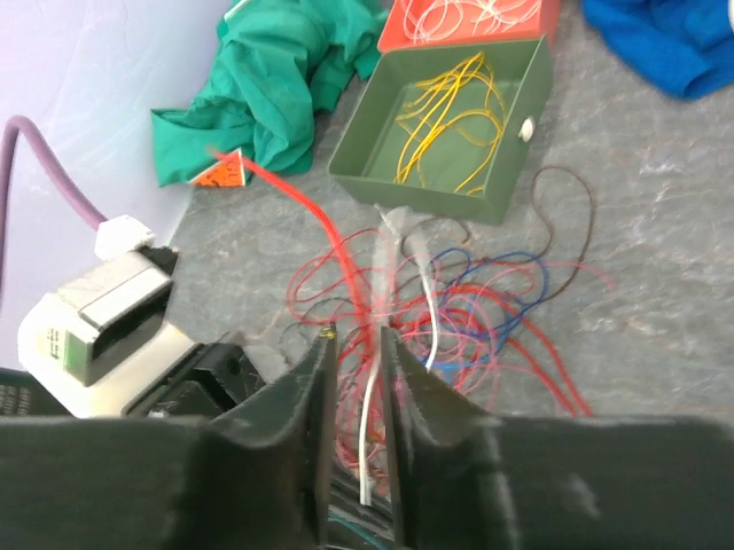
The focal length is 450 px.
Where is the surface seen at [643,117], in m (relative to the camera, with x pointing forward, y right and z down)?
(0.423, 0.266, -0.151)

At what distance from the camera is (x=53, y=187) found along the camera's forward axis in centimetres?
63.3

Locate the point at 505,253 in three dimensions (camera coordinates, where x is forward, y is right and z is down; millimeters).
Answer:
(436, 137, -22)

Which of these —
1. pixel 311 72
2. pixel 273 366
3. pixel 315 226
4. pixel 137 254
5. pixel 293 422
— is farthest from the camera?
pixel 311 72

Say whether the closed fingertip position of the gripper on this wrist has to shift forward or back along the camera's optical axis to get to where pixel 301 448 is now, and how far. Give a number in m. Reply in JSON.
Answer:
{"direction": "back", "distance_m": 0.091}

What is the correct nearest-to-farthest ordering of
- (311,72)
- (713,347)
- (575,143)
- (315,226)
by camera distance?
1. (713,347)
2. (575,143)
3. (315,226)
4. (311,72)

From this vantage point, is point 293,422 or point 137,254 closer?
point 293,422

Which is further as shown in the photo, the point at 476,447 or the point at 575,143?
the point at 575,143

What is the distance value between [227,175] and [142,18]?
11.10 inches

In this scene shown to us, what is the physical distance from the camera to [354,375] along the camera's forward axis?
1.517 feet

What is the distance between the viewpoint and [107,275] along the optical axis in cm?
16.8

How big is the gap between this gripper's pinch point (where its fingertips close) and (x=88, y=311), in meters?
0.096

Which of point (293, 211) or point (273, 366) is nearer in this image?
point (273, 366)

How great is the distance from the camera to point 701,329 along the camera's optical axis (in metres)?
0.338

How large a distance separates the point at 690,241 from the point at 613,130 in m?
0.135

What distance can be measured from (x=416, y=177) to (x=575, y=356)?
0.863 ft

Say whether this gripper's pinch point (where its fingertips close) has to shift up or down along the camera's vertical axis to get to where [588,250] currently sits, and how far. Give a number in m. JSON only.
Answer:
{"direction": "up", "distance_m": 0.044}

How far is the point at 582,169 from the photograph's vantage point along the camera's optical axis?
43.3 cm

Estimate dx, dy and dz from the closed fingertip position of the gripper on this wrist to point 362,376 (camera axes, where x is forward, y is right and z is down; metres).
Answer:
(0.309, 0.000, 0.082)

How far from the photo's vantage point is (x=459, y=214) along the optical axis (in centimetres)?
46.2

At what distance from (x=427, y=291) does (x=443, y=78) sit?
10.93 inches

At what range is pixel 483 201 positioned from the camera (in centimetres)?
40.8

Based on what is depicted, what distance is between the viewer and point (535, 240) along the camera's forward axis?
0.428m

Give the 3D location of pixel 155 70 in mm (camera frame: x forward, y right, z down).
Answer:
(713, -336, -331)

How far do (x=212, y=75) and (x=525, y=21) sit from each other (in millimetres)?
388

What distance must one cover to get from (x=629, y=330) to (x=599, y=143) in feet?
0.620

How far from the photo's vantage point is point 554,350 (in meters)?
0.382
